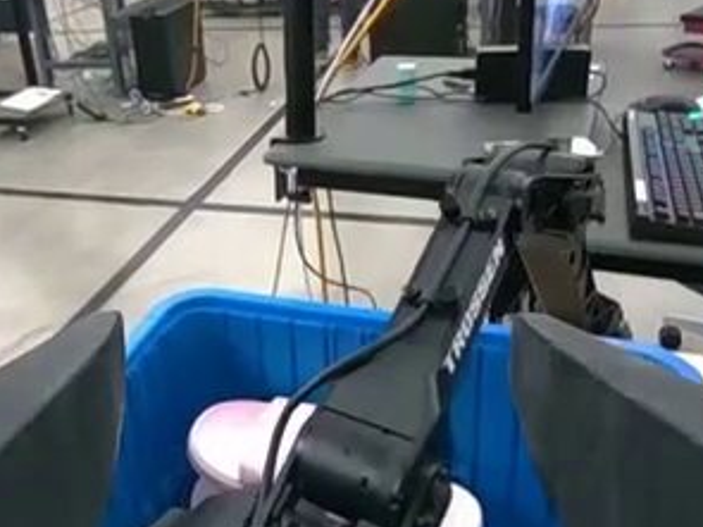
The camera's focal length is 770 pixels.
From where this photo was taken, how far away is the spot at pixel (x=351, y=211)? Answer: Approximately 3.34 m
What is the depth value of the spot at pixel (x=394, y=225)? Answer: Approximately 3.21 m
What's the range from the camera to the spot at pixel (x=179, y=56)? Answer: Approximately 4.60 m
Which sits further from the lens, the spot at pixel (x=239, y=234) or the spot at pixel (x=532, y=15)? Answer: The spot at pixel (x=239, y=234)
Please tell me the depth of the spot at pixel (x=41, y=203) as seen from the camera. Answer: Approximately 3.47 m
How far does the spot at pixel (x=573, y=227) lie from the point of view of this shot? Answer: Approximately 0.57 m
